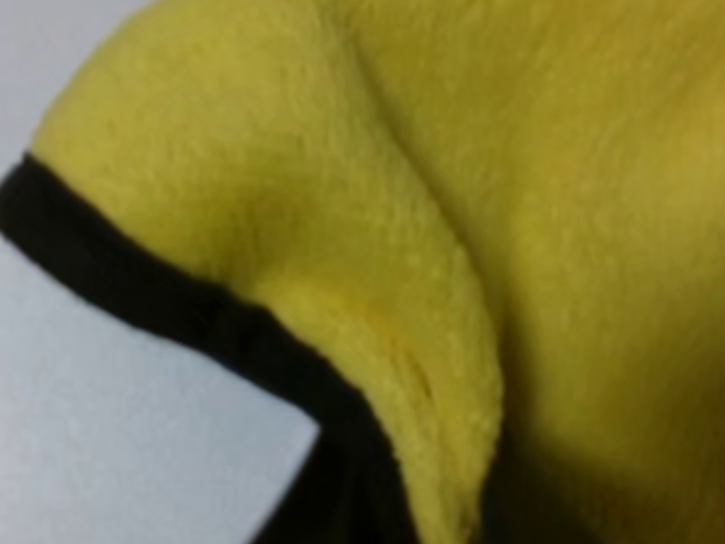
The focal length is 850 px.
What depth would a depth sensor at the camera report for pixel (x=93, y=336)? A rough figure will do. Approximately 126 millimeters.
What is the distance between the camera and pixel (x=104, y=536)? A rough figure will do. Approximately 123 millimeters.
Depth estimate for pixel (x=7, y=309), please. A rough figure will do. Approximately 125 millimeters.
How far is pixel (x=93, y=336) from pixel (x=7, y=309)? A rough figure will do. Approximately 13 millimeters.
